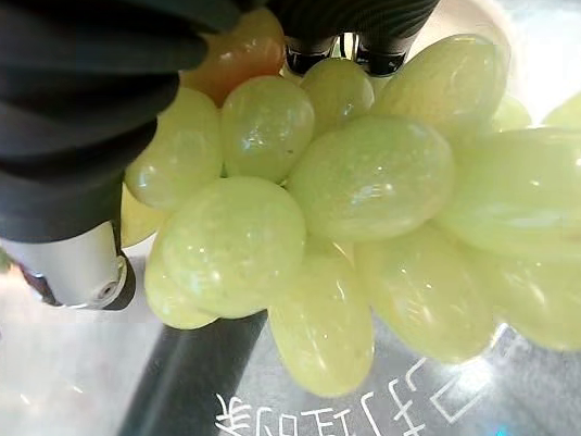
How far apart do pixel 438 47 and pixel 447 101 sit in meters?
0.02

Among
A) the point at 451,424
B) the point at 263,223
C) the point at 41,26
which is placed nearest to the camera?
the point at 41,26

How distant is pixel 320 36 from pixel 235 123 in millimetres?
41

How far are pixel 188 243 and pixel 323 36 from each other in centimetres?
7.0

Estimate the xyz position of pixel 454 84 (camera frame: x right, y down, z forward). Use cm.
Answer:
(3.9, -3.2, 8.5)

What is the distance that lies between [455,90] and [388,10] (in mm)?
25

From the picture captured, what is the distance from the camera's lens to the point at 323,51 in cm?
11.0

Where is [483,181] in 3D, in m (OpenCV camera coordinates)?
(0.042, -0.008, 0.078)

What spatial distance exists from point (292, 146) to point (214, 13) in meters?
0.03

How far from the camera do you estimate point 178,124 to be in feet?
0.25

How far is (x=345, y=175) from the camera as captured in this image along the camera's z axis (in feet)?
0.25

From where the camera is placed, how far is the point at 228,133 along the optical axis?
8.1 cm

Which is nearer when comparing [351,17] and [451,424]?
[351,17]

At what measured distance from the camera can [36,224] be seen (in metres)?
0.06

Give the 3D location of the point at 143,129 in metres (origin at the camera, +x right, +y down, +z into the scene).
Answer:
(-0.028, -0.017, 0.065)

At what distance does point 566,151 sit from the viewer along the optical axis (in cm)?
7.0

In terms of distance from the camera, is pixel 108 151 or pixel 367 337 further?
pixel 367 337

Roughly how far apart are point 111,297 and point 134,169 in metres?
0.04

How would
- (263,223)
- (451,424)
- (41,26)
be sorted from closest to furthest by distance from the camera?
(41,26)
(263,223)
(451,424)

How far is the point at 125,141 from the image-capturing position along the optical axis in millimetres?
61

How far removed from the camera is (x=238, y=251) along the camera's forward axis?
0.227 ft

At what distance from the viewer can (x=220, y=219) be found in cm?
7.2

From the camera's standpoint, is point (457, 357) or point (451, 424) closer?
point (457, 357)
